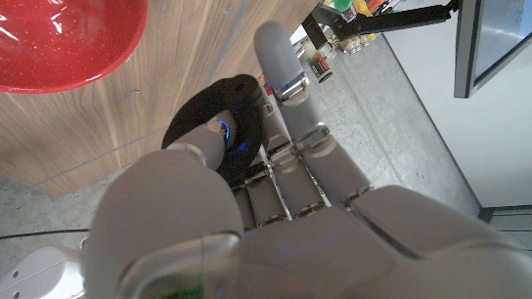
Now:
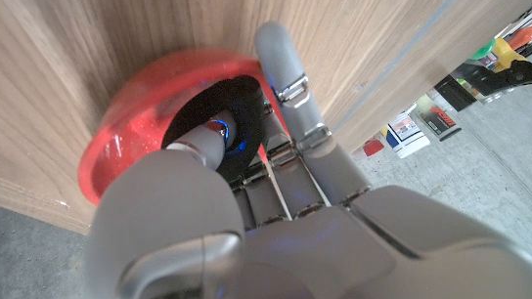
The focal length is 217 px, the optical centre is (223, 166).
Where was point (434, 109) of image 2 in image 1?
[317, 55]
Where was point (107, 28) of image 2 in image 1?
out of view
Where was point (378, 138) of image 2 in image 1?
hidden
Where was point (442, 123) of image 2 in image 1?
[320, 67]
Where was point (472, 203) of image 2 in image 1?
[336, 133]
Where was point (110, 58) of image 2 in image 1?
out of view
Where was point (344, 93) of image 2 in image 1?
[214, 12]
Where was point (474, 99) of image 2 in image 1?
[326, 39]
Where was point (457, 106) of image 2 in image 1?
[316, 45]
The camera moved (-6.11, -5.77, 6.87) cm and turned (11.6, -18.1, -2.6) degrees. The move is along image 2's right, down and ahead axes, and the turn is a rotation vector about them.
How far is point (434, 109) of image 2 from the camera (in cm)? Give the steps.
Same point in image 1: (317, 55)
Lens distortion: small, but non-square pixels can throw off triangulation
Estimated depth ≈ 91.9 cm
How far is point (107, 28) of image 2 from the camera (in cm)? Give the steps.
Same point in image 1: out of view, so can't triangulate
Estimated depth ≈ 11.3 cm
